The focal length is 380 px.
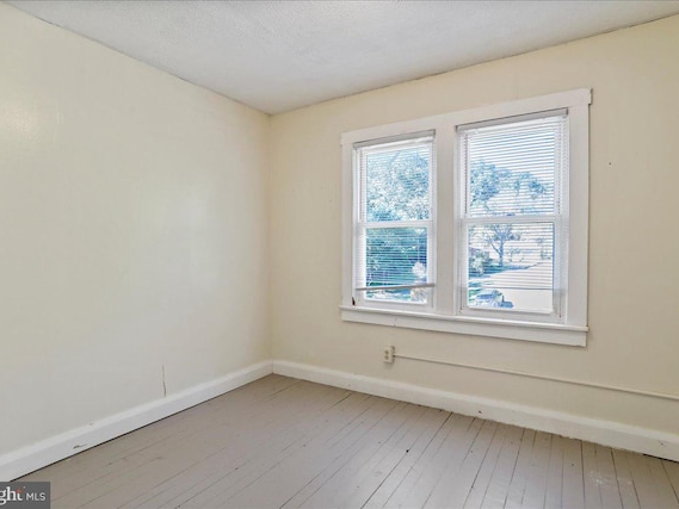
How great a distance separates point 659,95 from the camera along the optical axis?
2164 millimetres

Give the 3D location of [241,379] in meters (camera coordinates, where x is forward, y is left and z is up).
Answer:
(3.44, 0.87, -1.11)

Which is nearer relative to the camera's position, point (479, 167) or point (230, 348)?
point (479, 167)

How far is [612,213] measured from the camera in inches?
90.4

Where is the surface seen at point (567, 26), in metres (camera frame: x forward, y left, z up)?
(2.24, -1.35, 1.35)

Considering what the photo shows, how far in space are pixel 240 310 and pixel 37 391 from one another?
5.05ft

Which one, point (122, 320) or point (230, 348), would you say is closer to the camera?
point (122, 320)

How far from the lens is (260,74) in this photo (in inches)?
114

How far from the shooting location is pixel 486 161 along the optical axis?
2.73 m

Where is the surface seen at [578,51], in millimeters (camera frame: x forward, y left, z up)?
(2384, -1504, 1278)

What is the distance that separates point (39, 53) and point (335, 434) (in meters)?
2.87

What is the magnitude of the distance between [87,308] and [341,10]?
2.32 metres

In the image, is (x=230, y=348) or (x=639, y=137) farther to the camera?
(x=230, y=348)

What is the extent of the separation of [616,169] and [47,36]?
3.43m

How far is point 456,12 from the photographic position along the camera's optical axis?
211 cm

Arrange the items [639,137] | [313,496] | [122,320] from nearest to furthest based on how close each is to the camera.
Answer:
[313,496] < [639,137] < [122,320]

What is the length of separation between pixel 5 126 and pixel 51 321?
3.56ft

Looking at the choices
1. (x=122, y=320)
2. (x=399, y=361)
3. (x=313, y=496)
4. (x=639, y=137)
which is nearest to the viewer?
(x=313, y=496)

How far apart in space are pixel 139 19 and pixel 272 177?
175 centimetres

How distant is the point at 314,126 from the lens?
11.5 ft

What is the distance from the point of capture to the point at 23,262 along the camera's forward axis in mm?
2157

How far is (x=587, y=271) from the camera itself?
7.76 feet

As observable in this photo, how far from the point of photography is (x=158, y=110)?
2.82 m
